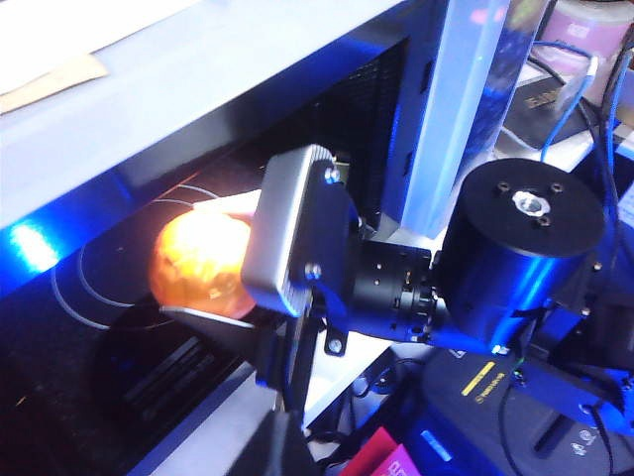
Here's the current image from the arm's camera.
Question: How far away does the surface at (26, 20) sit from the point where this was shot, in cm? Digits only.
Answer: 17.7

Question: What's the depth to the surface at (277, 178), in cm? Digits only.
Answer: 18.3

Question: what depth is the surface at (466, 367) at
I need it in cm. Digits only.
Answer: 56.9

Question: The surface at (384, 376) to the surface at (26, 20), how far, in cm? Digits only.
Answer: 56.4

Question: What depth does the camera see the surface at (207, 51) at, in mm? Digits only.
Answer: 173

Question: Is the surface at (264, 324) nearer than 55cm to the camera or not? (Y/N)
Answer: Y

